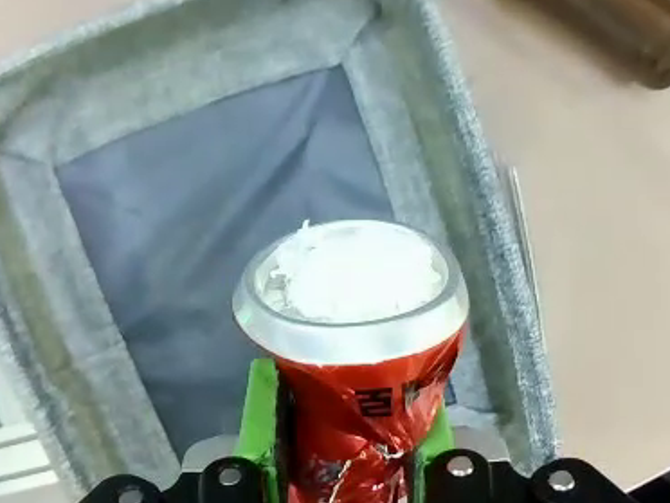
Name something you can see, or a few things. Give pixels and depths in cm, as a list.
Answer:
- dented red can (350, 375): 12.0 cm

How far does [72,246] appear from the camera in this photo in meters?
0.320

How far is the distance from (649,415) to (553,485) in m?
0.368

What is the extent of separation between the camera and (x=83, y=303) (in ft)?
1.067

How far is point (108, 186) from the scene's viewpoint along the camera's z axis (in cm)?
32.2

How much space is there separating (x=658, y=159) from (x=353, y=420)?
13.26 inches

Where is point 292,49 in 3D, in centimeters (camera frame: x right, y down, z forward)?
(-2.1, -10.2, 32.0)

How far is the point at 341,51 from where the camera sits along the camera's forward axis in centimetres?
32.3

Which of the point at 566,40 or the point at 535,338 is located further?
the point at 566,40

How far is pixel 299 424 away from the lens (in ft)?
0.428

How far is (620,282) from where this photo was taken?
387mm

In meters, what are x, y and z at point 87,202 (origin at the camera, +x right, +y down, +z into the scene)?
(-0.128, -0.025, 0.321)

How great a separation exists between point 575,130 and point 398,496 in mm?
296

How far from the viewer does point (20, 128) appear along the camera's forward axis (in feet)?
0.975

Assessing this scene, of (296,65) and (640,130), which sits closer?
(296,65)

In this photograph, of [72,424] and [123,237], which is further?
[123,237]

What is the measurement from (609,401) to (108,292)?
320 millimetres

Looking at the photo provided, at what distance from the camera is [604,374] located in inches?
15.61
